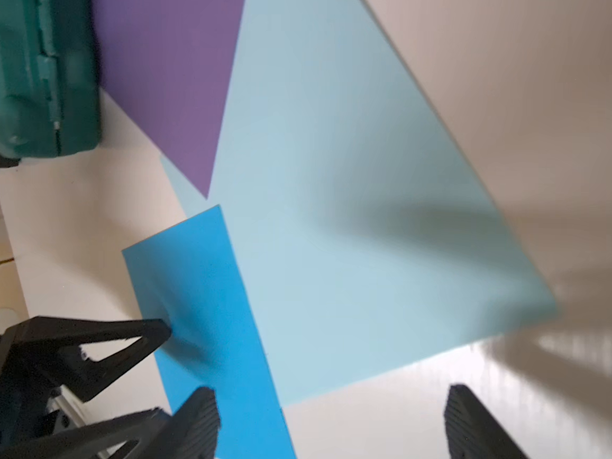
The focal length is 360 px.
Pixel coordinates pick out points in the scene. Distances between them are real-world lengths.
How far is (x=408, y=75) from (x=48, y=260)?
0.459 metres

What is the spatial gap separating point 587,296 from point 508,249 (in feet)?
0.064

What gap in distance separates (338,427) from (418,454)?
34mm

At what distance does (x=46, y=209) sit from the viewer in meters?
0.385

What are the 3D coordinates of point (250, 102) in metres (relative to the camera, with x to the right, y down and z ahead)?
(-0.021, -0.046, 0.136)

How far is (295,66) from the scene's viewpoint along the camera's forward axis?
119mm

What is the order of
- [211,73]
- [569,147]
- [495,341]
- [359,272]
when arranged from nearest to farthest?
[569,147] → [495,341] → [359,272] → [211,73]

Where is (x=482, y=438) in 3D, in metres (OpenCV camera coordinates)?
(0.037, 0.041, 0.075)

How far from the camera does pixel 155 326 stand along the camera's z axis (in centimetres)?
23.7

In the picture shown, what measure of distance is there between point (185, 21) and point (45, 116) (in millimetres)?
127

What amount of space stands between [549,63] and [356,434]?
134 millimetres

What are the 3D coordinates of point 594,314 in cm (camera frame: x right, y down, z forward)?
(6.9, 1.9, 8.3)

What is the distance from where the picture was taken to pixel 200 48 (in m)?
0.148

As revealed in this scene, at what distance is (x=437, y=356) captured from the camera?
11.2 cm

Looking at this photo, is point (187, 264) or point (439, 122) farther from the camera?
point (187, 264)

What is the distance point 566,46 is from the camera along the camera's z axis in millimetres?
73

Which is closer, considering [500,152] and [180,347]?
[500,152]

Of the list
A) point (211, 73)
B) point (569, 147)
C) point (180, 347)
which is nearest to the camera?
point (569, 147)

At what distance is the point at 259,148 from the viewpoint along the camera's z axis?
0.454 ft

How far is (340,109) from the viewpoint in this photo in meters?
0.112

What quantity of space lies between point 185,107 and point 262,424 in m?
0.150

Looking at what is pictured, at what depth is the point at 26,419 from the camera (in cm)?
22.3

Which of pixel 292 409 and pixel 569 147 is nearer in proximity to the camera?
pixel 569 147
